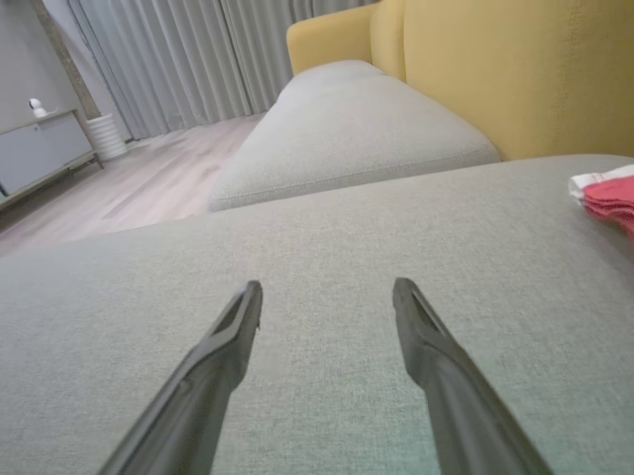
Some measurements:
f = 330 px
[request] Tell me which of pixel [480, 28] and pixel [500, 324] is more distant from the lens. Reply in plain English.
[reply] That's pixel [480, 28].
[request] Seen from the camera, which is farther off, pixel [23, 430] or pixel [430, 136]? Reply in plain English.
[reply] Pixel [430, 136] is deeper.
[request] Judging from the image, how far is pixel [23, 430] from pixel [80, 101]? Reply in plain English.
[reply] Straight line: 3.606 m.
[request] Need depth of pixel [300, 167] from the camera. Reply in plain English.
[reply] About 0.599 m from the camera.
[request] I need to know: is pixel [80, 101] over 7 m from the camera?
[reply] No
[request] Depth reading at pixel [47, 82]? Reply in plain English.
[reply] Maybe 2.684 m.
